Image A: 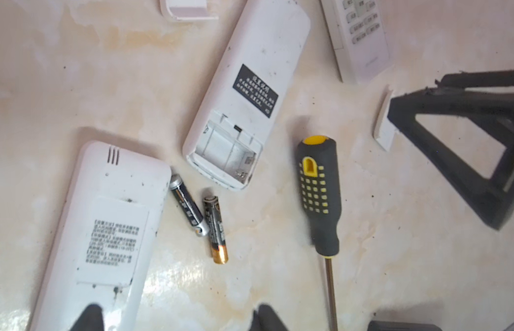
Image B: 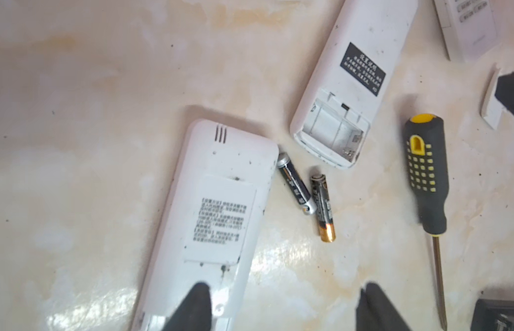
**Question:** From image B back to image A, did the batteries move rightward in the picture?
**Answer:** no

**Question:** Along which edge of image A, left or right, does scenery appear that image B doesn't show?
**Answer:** right

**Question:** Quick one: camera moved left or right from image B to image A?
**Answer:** right

